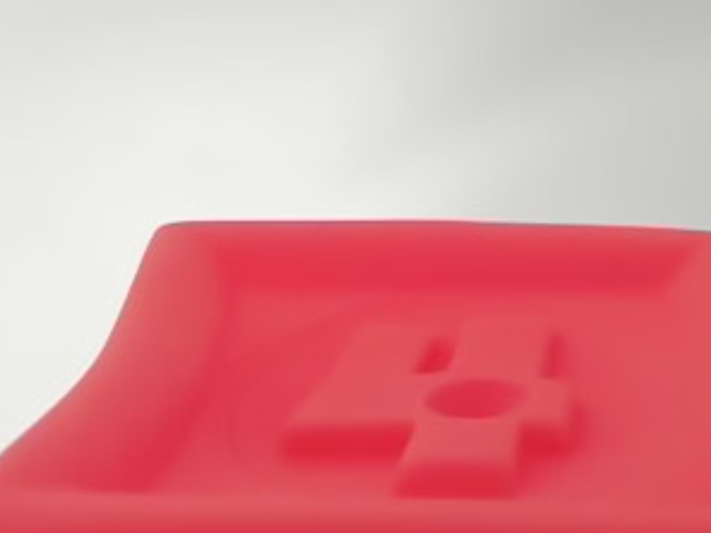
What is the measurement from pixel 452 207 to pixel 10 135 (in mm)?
91

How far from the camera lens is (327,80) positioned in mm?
245

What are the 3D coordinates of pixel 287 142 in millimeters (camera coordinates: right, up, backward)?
(-14, 25, -250)

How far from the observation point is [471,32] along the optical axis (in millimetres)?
239

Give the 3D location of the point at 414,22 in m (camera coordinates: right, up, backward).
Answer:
(0.012, 0.048, -0.240)

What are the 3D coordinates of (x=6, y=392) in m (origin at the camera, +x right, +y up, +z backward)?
(-0.075, -0.027, -0.274)

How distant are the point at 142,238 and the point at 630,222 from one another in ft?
0.333

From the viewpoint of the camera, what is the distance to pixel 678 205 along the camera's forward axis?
24.6 centimetres

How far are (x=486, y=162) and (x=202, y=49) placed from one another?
0.061m

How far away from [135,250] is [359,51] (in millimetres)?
63

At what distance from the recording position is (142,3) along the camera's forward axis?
244 millimetres

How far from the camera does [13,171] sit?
25.7cm

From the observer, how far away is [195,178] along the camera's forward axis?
0.834 ft

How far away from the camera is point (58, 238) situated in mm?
261

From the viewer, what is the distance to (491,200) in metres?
0.250

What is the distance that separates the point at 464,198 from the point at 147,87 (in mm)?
68

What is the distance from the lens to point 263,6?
9.52 inches
